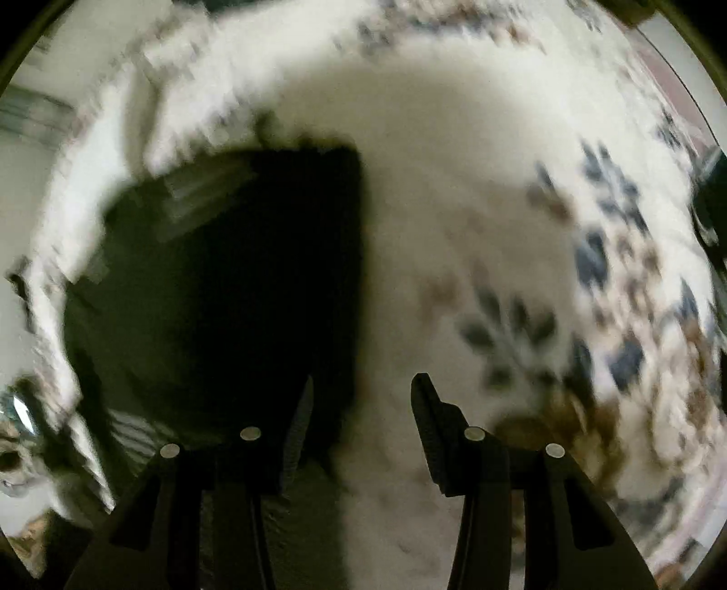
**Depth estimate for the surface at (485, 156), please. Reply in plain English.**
The image puts the surface at (485, 156) at a depth of 17 cm.

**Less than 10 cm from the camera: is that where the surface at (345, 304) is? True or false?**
false

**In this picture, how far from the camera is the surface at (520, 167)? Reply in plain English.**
In this image, the depth of the surface at (520, 167) is roughly 16 cm.

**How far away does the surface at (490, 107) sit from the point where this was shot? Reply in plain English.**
The camera depth at the surface at (490, 107) is 16 cm.

